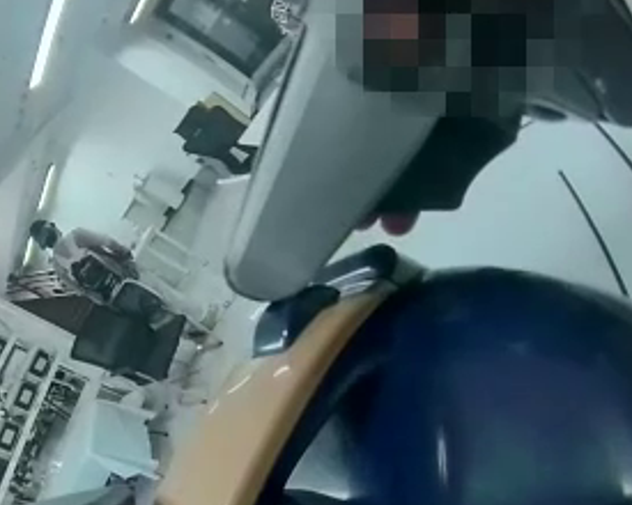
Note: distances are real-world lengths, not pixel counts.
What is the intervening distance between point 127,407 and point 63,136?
4.628 meters

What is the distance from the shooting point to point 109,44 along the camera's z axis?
419.6 cm

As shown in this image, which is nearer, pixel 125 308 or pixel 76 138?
pixel 125 308

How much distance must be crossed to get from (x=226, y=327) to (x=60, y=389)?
4152 mm

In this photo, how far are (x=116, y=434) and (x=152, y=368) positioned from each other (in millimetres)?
506

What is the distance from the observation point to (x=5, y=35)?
81.71 inches

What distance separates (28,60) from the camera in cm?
272.2

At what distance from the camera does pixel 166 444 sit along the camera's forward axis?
2146mm

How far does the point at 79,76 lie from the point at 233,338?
4454 mm

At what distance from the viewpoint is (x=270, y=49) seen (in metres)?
6.524

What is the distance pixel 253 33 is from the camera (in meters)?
6.285

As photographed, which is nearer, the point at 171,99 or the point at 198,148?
the point at 198,148

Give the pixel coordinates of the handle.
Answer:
[221, 462]

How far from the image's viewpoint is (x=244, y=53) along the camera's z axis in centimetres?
651.7

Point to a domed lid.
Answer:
(545,418)

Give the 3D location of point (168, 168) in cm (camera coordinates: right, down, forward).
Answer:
(-224.5, -141.6, 523.6)

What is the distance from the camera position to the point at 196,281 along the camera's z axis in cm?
363.8

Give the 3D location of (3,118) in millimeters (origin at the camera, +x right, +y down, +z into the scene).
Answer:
(-3204, -1703, 2779)
